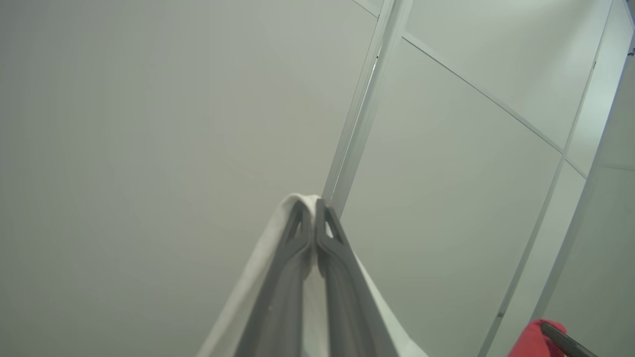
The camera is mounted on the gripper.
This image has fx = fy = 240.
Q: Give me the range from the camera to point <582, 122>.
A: 77.5 cm.
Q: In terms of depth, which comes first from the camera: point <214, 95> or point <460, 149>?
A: Point <214, 95>.
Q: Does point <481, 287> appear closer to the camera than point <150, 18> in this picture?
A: No.
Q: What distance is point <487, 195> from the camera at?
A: 72.0 cm.
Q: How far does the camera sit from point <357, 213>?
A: 59.1 cm.
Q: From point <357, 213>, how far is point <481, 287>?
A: 53.7 cm.
